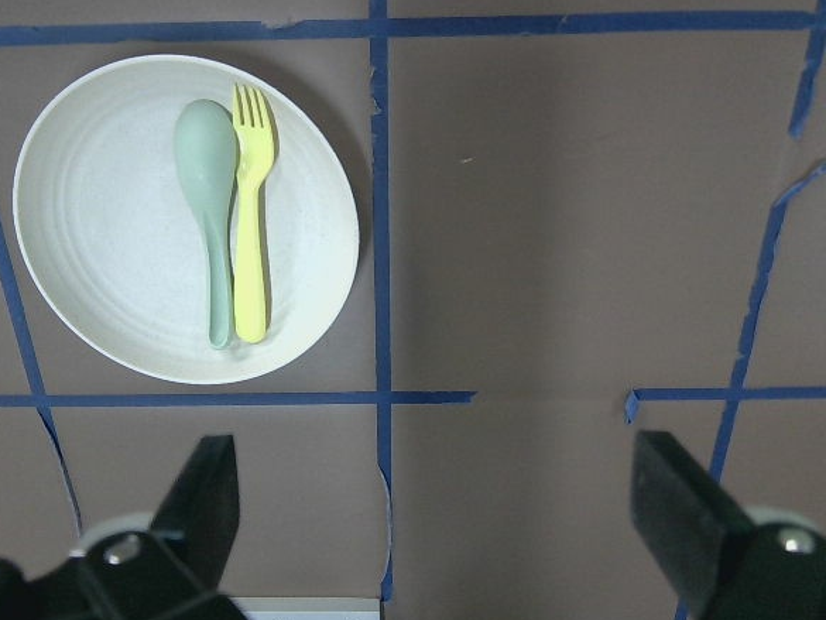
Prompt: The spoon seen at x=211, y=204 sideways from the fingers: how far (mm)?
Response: Roughly 118 millimetres left for the spoon seen at x=211, y=204.

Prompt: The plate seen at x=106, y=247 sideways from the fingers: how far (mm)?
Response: Roughly 189 millimetres left for the plate seen at x=106, y=247.

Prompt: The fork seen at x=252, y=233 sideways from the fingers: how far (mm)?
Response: Roughly 97 millimetres left for the fork seen at x=252, y=233.

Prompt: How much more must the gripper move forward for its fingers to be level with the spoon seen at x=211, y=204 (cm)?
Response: Around 23.3 centimetres to go.

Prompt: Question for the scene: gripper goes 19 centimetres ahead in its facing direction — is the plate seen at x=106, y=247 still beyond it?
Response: Yes.

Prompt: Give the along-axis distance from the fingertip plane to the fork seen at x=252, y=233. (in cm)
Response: The fork seen at x=252, y=233: 24.3 centimetres.

